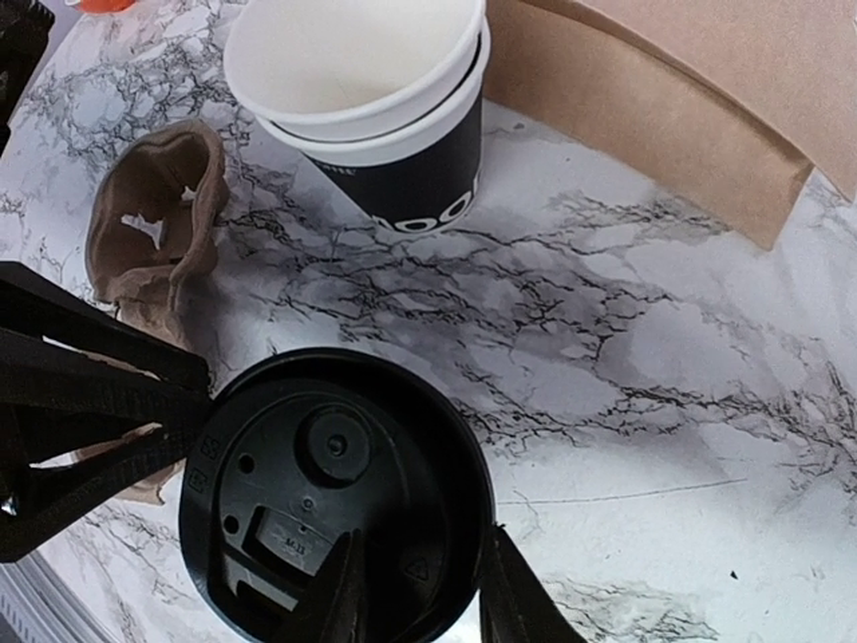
up or down in the picture so the gripper points at the lid at (323, 445)
a. down b. up
b
In 3D, how far are the fingertips from the paper bag at (725, 97)?
a. 19 cm b. 88 cm c. 31 cm d. 52 cm
a
Depth of the lid at (323, 445) from the viewer?
a. 18 cm b. 10 cm c. 56 cm d. 32 cm
b
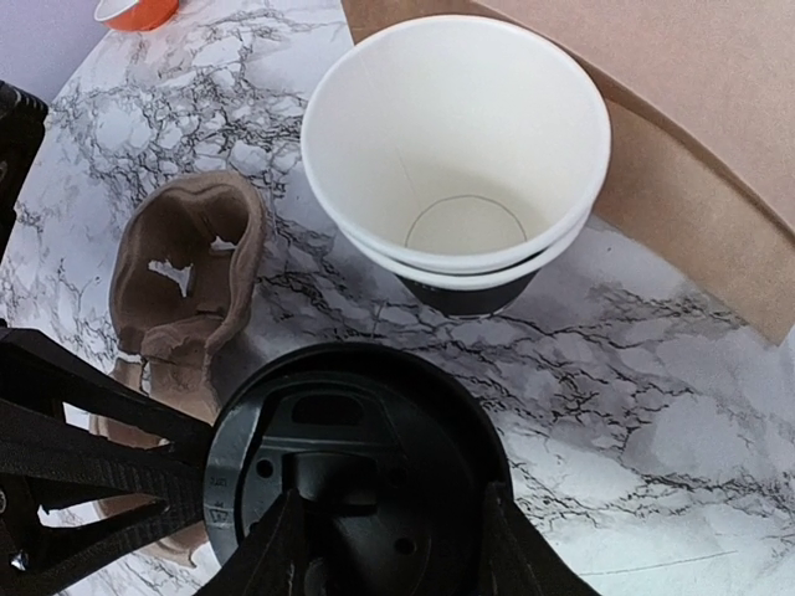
up or down in the picture so the gripper points at the cup at (456, 133)
a. up b. down
a
Depth of the cup at (456, 133) from the viewer?
a. 16 cm b. 6 cm c. 3 cm d. 10 cm
a
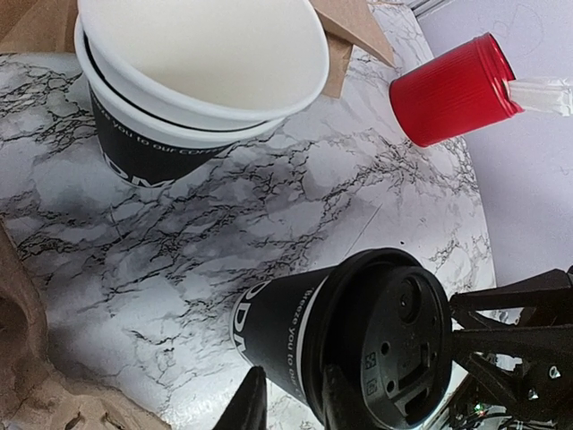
up or down in the picture so the gripper points at the cup at (457, 94)
a. up b. down
a
Depth of the cup at (457, 94) from the viewer?
a. 11 cm b. 47 cm c. 18 cm d. 29 cm
d
